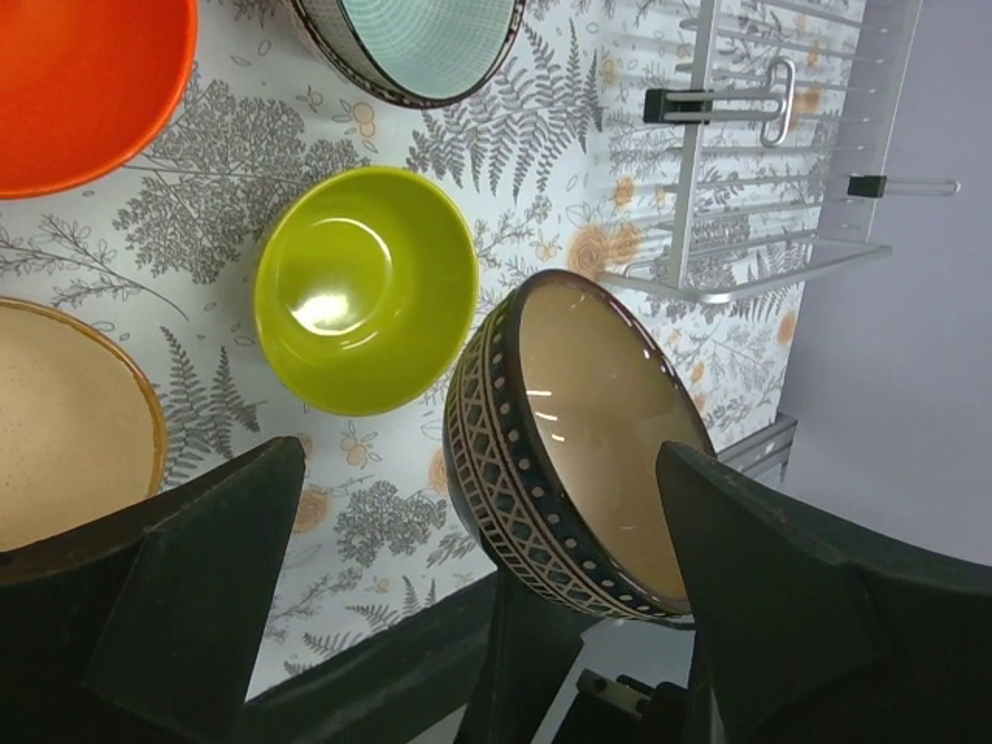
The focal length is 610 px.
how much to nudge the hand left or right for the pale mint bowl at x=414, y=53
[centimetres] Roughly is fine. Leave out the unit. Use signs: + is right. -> -3
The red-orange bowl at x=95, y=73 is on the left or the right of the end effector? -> left
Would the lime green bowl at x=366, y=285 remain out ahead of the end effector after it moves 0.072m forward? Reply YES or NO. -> YES
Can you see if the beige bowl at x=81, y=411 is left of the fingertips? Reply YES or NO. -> YES
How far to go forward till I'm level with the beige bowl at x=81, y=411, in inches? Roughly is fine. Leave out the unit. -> 2
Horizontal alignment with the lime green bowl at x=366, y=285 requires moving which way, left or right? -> left
